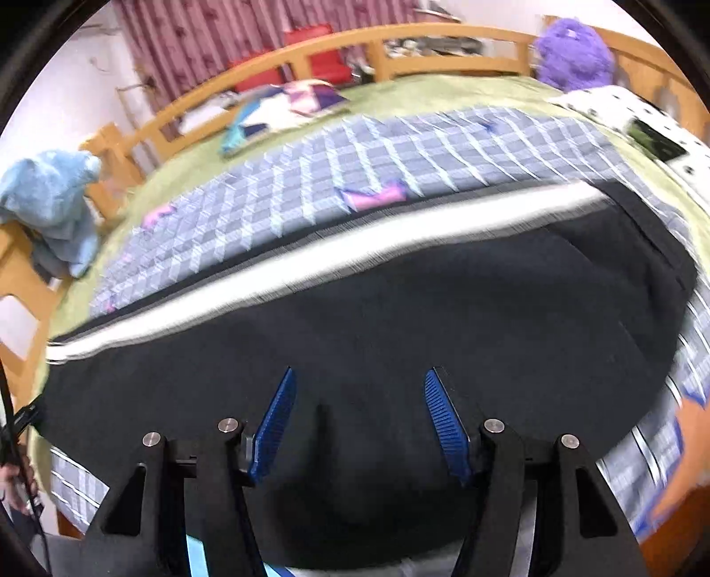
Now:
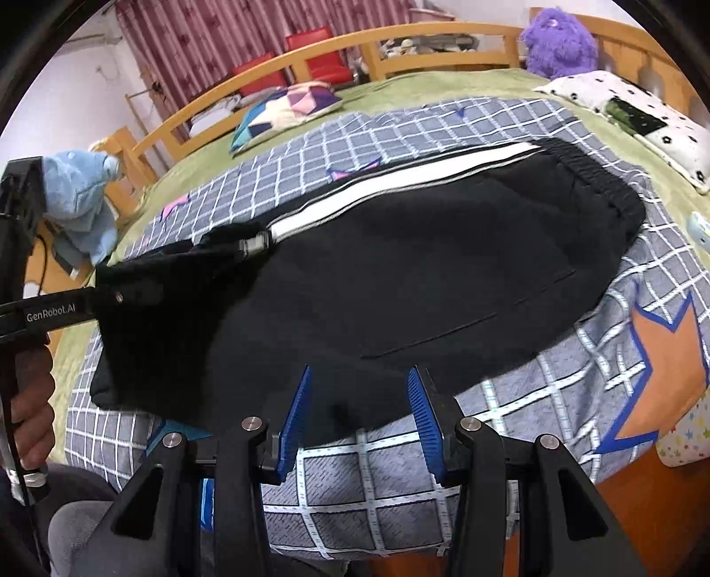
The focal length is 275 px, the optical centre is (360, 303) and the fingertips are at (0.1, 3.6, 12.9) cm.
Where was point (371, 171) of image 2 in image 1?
[400, 203]
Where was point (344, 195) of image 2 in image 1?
[370, 232]
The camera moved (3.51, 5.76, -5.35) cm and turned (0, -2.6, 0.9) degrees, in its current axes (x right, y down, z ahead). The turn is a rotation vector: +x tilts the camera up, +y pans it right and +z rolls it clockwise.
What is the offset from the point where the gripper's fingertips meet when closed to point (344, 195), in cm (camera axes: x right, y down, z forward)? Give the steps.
In image 1: (370, 232)
Lens distortion: too large to triangulate
Estimated depth ≈ 28.5 cm
Right of the camera ≈ -1.7 cm
Down from the camera ≈ -11.8 cm
From the fingertips = (right, down, depth) - fingertips = (-1.7, -11.8, 28.5) - (0.1, 3.6, 12.9) = (-1.8, -15.4, 15.6) cm
Between the fingers? no
